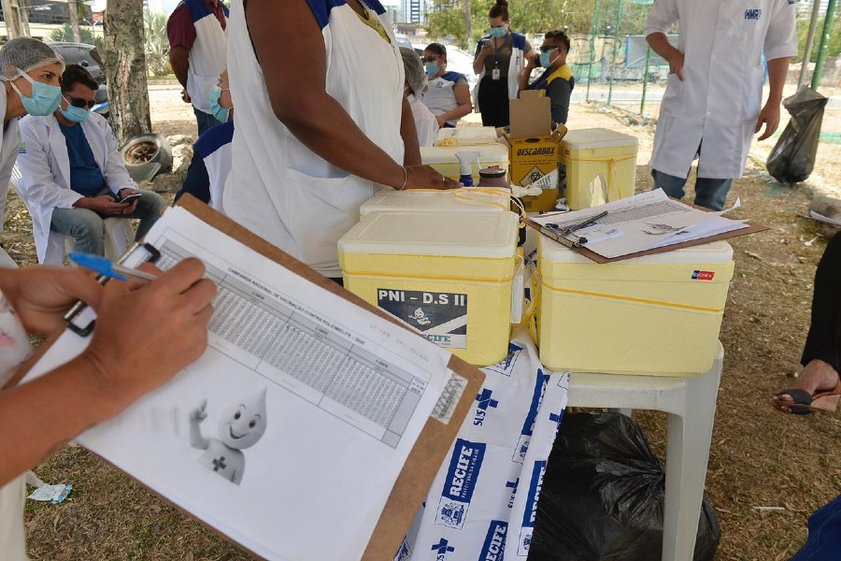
[request] Estimate the camera's range to the yellow cooler lid near x=670, y=258.
[reply] Around 37.2 inches
[request] How much distance separates the camera from the point at x=599, y=448?
[reply] Around 51.4 inches
[request] what is distance of the point at x=677, y=335 to the camera
[reply] Around 38.7 inches
[request] How far does the clipboard near x=647, y=251 lie from the point of view of this shot?
[reply] Around 37.4 inches
